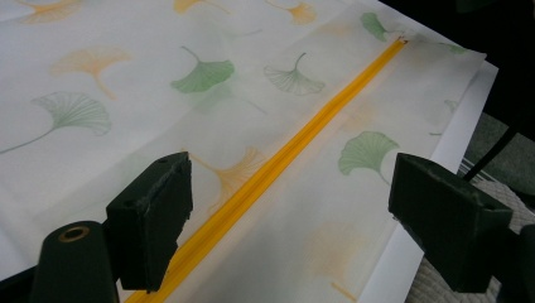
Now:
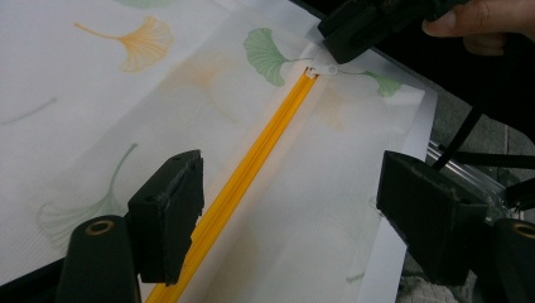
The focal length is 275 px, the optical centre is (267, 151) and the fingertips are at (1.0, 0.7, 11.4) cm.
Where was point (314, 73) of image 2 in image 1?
[405, 40]
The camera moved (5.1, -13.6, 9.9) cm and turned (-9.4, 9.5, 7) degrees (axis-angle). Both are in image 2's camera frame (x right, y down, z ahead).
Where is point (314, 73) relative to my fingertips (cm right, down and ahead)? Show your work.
In image 1: (405, 40)
Lens distortion: small
With the camera's turn undone = (405, 40) rotated by (9.4, -9.5, -7) degrees = (344, -21)
Parallax in y = -21 - 73 = -94 px
Pixels from centre = -21 - 151 = -172 px
Depth = (focal length * move down - pixels from centre * move ahead) / parallax = (275 * (-13.6) - (-172) * 9.9) / (-94) = (-3740 - (-1702.8)) / (-94) = -2037.2 / (-94) = 21.7 cm
Right of the camera = (x - centre x) * depth / focal length = (314 - 267) * 21.7 / 275 = 3.7 cm
Down from the camera = (y - centre y) * depth / focal length = (73 - 151) * 21.7 / 275 = -6.2 cm
Offset = (right, down, depth) - fingertips = (3.7, -6.2, 21.7) - (1.0, 0.7, 11.4) = (2.7, -6.9, 10.3) cm
Between the fingers? no
